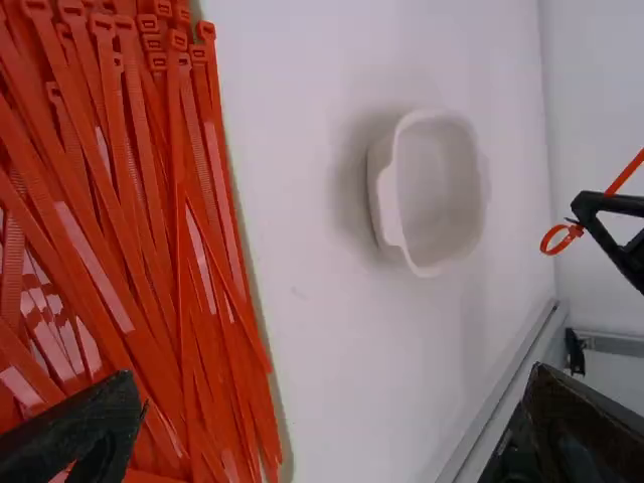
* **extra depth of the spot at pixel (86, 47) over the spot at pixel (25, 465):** 4.0 inches.
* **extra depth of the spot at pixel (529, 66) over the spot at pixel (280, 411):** 19.4 inches.
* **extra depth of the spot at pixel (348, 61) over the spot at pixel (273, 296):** 2.4 inches.
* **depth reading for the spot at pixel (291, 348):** 10.8 inches.
